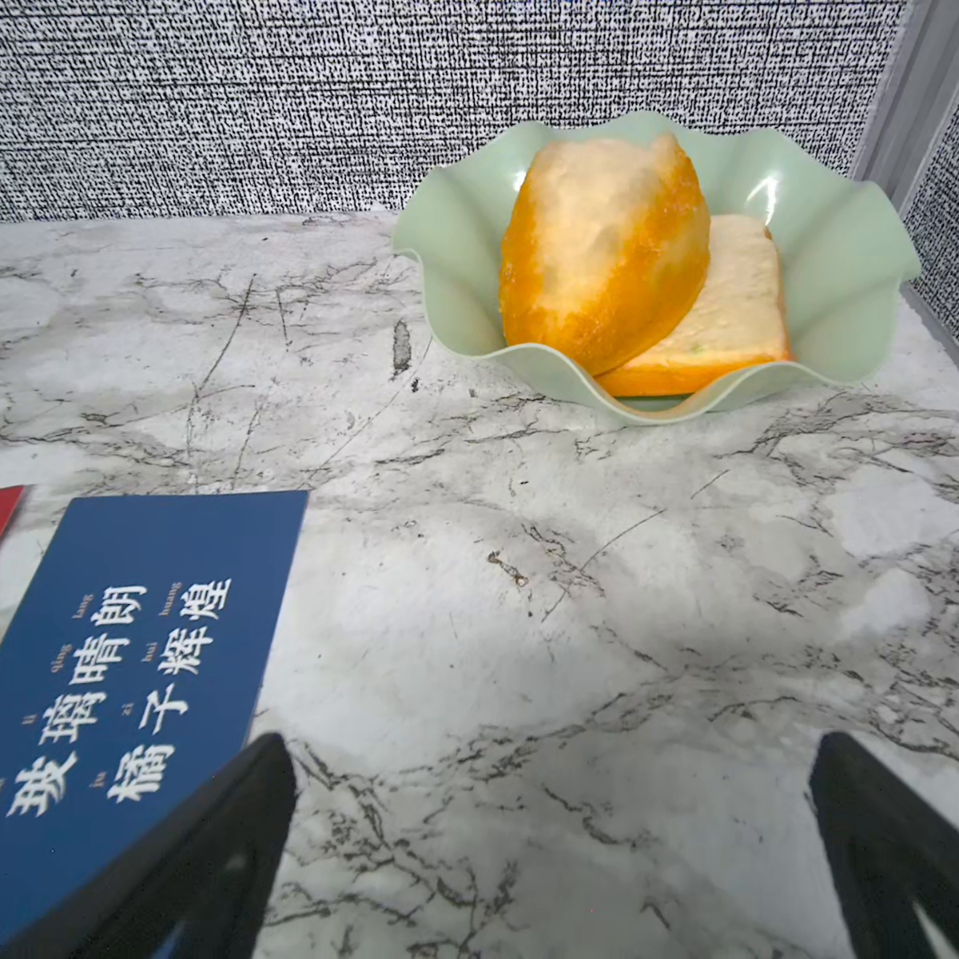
I need to move sideways to line up with the blue card located at x=115, y=701, and the move is 14.2 centimeters to the left.
In the pointing direction, the distance still to close between the jaws and the blue card located at x=115, y=701 is 5.8 centimeters.
